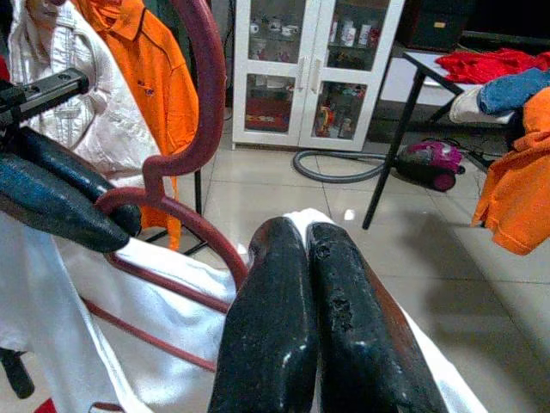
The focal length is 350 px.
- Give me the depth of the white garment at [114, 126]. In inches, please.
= 27.9
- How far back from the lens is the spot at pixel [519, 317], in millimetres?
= 1117
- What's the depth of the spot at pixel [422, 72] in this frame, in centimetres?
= 102.6
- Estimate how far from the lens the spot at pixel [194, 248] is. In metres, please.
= 1.226
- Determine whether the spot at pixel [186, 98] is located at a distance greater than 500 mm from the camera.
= Yes
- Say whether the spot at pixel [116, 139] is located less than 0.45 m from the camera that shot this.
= No
